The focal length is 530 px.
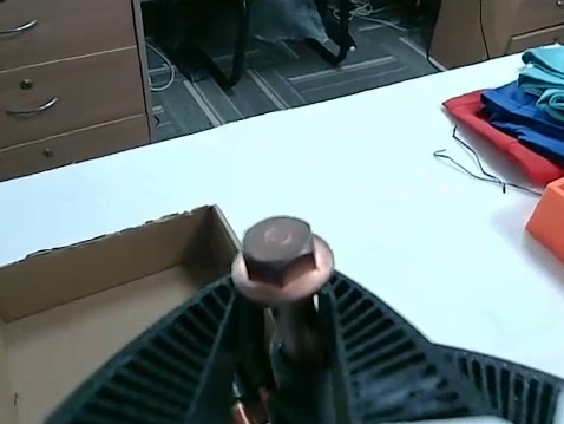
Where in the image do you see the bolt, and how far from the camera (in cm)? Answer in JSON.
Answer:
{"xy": [283, 252], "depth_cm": 11.3}

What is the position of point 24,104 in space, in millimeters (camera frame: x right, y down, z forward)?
(-702, -293, 1462)

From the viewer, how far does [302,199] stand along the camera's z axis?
47.7cm

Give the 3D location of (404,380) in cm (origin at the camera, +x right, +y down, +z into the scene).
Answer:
(2.0, 2.7, 8.6)

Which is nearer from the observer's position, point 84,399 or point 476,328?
point 84,399

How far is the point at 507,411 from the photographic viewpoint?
13.3 cm

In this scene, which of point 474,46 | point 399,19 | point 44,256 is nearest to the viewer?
point 44,256

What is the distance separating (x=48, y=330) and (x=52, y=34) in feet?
3.977

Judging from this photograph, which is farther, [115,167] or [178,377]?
[115,167]

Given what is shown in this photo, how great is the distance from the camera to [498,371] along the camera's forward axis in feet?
0.457

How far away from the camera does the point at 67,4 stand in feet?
4.389

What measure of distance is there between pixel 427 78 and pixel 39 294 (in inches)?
20.01

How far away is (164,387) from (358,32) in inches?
105.14

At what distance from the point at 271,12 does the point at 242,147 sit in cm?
225.6

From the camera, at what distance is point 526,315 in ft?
1.259

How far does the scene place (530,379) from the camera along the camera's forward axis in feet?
0.445

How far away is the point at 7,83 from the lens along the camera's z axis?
4.599 feet

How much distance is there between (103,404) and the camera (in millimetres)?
86
